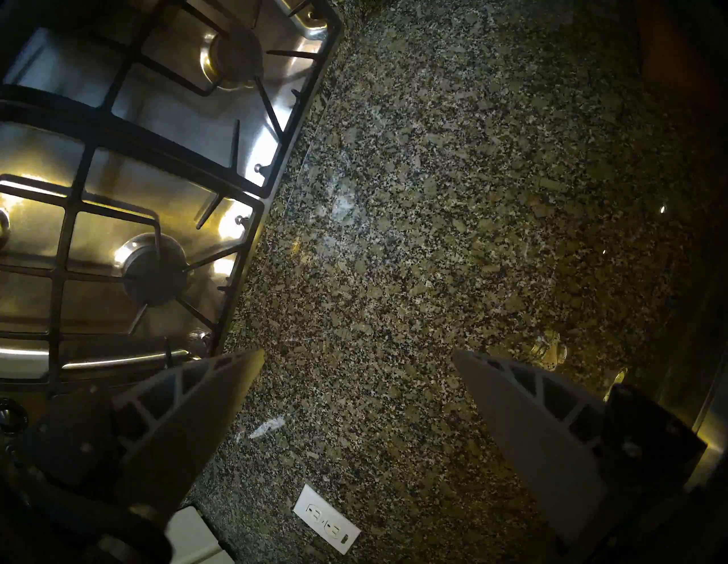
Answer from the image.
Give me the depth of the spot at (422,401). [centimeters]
33.6 cm.
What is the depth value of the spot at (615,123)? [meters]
0.250 m.
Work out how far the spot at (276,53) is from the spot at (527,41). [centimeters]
34.2 cm.
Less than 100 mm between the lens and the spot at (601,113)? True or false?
False.
